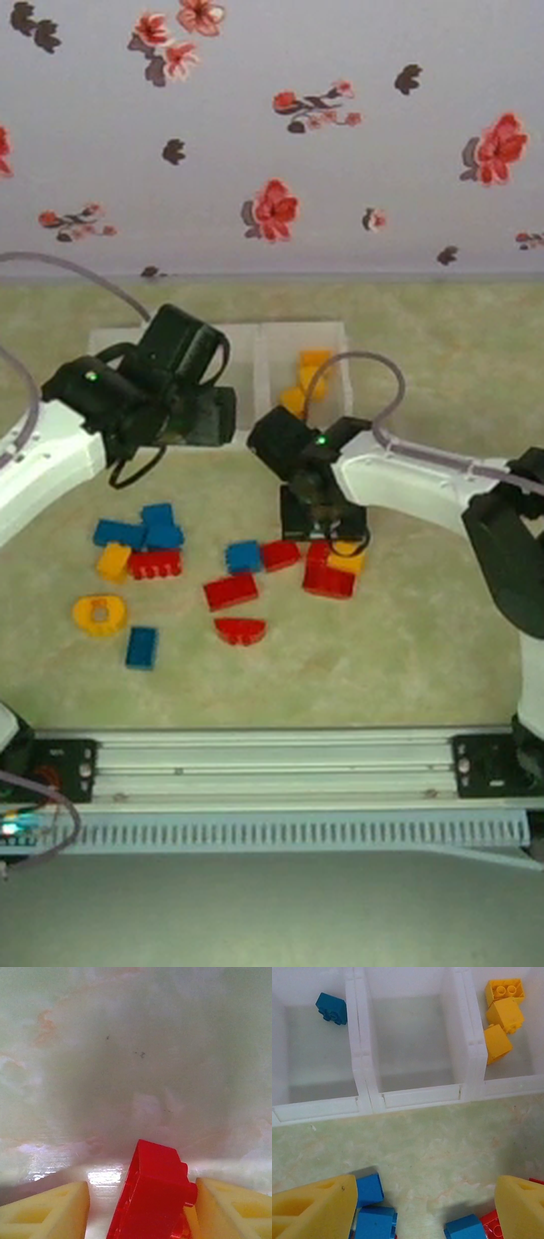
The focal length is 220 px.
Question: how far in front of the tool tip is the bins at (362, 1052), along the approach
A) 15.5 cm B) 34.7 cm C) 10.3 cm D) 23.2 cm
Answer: A

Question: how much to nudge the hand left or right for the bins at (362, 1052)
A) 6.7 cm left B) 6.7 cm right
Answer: A

